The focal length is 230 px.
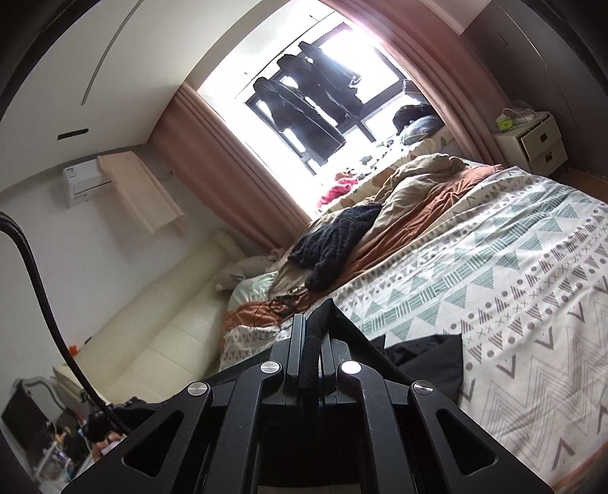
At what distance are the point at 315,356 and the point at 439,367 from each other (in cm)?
38.0

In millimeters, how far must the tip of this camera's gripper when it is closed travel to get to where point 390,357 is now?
417

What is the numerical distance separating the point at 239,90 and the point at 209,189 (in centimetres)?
115.0

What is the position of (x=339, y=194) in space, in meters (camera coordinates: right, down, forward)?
(0.267, -0.543, 1.829)

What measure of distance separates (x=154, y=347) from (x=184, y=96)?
75.93 inches

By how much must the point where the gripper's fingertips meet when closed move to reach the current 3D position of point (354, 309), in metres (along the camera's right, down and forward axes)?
(0.162, 0.125, 0.651)

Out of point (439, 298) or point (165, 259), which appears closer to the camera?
point (439, 298)

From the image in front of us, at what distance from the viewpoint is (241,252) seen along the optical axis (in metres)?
2.014

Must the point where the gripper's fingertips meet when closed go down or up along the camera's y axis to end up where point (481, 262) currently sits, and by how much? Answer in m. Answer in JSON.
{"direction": "up", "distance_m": 0.036}

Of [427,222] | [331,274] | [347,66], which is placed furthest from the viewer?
[347,66]

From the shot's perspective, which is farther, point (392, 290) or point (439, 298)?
point (392, 290)

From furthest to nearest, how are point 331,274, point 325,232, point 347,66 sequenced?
point 347,66
point 325,232
point 331,274

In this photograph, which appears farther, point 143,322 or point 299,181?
point 299,181

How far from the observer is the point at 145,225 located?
131.8 cm

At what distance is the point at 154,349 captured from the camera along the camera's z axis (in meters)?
1.071

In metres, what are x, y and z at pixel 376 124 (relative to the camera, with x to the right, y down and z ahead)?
(0.739, -1.446, 2.103)

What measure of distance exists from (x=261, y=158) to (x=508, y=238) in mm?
1688

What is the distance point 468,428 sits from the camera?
43 mm

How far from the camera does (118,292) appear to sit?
1.165 meters

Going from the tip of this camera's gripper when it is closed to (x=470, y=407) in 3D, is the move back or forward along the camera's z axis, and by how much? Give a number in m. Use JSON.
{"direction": "forward", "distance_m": 0.116}

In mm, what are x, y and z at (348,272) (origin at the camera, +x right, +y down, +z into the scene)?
(182, 45, 1022)

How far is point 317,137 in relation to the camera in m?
1.810

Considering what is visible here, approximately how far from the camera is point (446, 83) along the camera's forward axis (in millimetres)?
946

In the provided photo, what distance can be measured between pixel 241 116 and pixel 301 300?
1948 mm

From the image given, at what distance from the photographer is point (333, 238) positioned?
45.17 inches

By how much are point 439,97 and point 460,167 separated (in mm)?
569

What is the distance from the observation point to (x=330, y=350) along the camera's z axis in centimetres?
9.3
